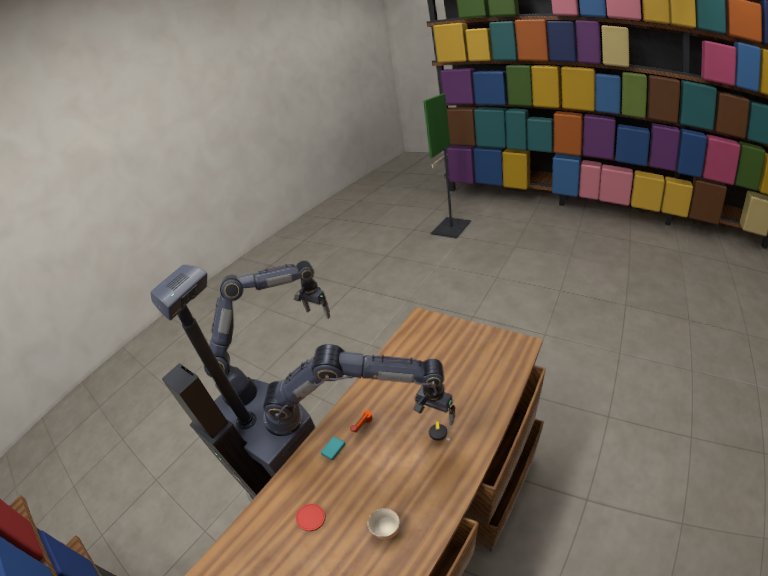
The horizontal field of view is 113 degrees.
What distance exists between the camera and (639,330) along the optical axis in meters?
2.58

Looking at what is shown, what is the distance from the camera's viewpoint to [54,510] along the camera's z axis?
1828 mm

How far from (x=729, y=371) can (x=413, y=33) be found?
6.60 meters

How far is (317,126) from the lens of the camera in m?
5.20

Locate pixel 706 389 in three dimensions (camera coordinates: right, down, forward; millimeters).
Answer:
(2243, 706, 1982)

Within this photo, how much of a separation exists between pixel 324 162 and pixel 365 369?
16.210ft

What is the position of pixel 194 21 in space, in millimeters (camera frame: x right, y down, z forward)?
(-2053, -2887, 3163)

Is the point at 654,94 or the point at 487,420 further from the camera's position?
the point at 654,94

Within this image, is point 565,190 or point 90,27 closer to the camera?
point 90,27

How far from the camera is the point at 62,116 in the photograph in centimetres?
237.6

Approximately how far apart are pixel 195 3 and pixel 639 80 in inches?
186.96

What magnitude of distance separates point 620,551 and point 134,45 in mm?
5352

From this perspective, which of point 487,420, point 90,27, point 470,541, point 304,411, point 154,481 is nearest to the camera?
point 470,541

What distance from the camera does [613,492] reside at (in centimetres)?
165.6

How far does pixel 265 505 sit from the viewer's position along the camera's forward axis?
1188 millimetres

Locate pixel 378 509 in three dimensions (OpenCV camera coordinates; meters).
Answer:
(-0.018, 0.732, 1.142)

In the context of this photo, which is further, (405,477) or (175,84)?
(175,84)

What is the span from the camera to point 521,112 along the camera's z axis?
387.2 centimetres

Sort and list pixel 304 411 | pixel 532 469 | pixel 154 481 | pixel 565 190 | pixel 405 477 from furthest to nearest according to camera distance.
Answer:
1. pixel 565 190
2. pixel 154 481
3. pixel 532 469
4. pixel 304 411
5. pixel 405 477

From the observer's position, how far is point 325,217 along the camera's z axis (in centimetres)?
515.0

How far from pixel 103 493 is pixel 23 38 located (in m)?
3.77

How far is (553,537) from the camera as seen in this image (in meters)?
1.55

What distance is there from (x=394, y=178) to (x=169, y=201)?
3545mm
